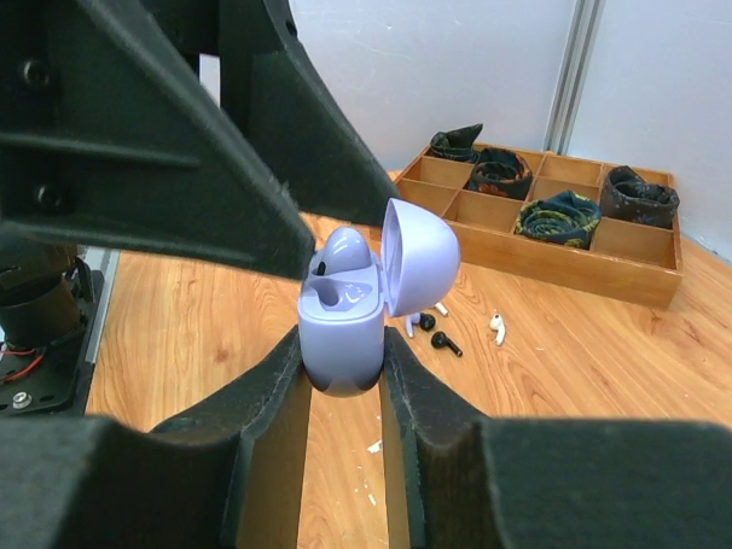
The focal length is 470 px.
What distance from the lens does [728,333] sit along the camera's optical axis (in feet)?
1.526

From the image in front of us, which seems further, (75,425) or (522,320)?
(522,320)

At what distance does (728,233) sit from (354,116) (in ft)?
1.753

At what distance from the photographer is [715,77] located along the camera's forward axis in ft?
1.870

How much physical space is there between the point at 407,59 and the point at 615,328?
1.584 ft

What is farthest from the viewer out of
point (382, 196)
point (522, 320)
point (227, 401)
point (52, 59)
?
point (522, 320)

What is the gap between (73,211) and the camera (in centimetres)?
12.4

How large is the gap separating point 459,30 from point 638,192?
352 millimetres

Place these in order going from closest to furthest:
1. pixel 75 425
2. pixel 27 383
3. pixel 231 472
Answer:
pixel 75 425 < pixel 231 472 < pixel 27 383

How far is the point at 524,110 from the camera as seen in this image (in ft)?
2.664

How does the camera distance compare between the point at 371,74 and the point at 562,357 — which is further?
the point at 371,74

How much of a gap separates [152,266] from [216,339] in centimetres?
16.5

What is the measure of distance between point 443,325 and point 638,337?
0.192m

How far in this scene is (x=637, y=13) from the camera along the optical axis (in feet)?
2.158

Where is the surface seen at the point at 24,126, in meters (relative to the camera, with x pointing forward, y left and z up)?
(0.111, 0.081, 0.035)

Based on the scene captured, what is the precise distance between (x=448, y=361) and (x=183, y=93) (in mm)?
376

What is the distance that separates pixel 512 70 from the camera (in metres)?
0.763

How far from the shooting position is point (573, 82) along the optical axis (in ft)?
2.585

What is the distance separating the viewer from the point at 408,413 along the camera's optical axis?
0.268 feet

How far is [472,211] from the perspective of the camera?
0.613 meters

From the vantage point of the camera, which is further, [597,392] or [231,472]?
[597,392]

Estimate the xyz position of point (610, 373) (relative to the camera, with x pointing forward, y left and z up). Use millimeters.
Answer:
(424, -223, -90)

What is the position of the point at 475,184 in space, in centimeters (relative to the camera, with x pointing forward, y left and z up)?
(61.8, -14.4, 11.9)
